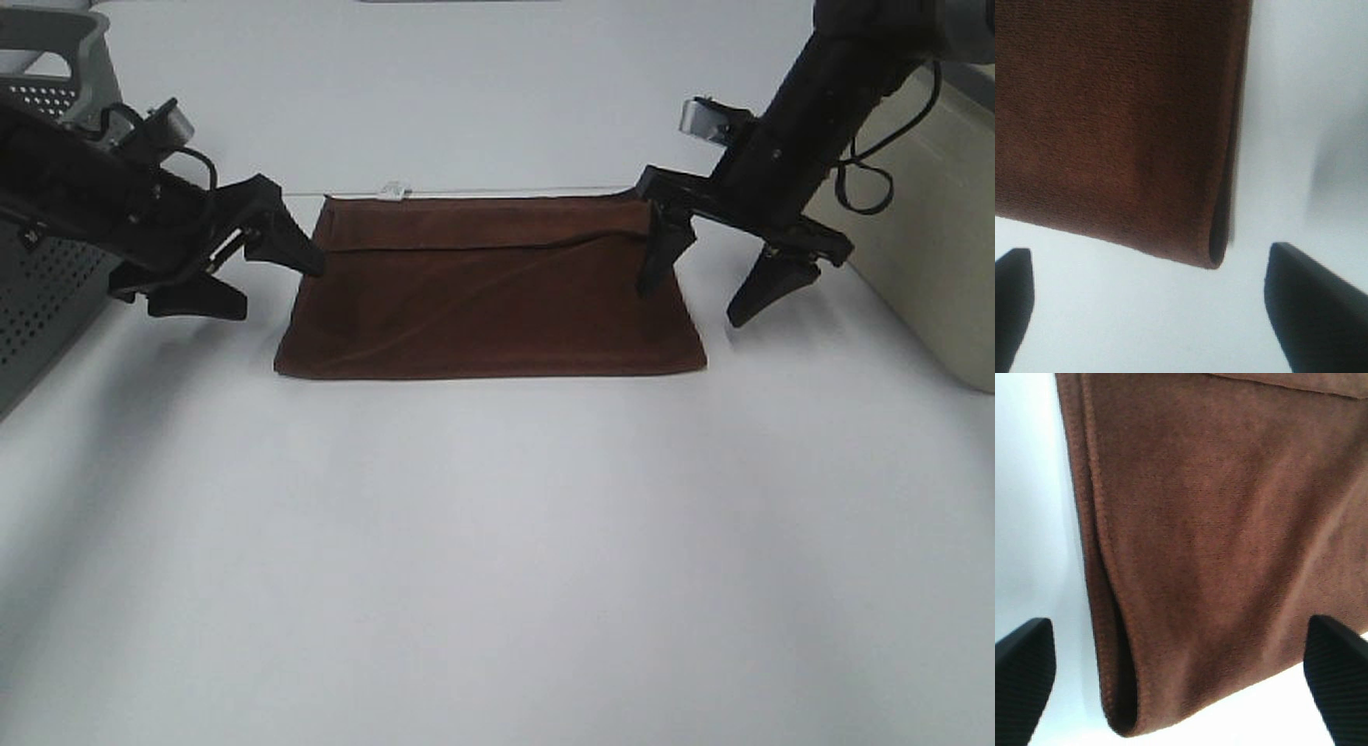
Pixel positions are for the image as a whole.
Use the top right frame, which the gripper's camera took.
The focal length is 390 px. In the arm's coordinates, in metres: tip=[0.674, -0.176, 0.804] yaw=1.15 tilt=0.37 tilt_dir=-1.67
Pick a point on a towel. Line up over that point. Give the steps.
Towel: at (1069, 116)
Where the gripper would land: (1186, 196)
Error right in the picture ≈ -0.056 m
Error up in the picture ≈ 0.025 m
Picture right, in the arm's axes = (cos(yaw), sin(yaw)) = (cos(1.15), sin(1.15)) = (0.408, 0.913)
Picture up, in the arm's axes = (-sin(yaw), cos(yaw)) = (-0.913, 0.408)
Move = error right × picture right + error up × picture up = -0.056 × (0.408, 0.913) + 0.025 × (-0.913, 0.408) = (-0.046, -0.041) m
Target = tip + move = (0.674, -0.176) + (-0.046, -0.041) = (0.628, -0.217) m
Distance to move = √((-0.046)² + (-0.041)²) = 0.062 m
Lined up already (within 0.02 m)? 0.062 ≥ 0.02, so no
